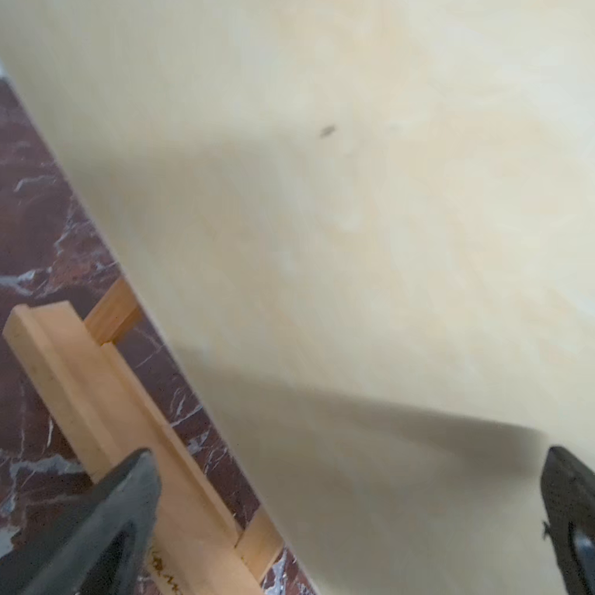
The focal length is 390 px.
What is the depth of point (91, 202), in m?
0.144
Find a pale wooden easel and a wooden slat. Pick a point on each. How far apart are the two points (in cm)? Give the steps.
Pale wooden easel: pixel (210, 559), depth: about 18.0 cm
Wooden slat: pixel (261, 542), depth: about 18.5 cm
Offset in the image plane: about 2.3 cm
Depth offset = 18.5 - 18.0 = 0.5 cm
Total distance = sqrt(offset in the image plane^2 + depth offset^2) = sqrt(2.3^2 + 0.5^2) = 2.4 cm
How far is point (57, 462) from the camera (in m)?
0.220
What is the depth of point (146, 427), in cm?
20.6
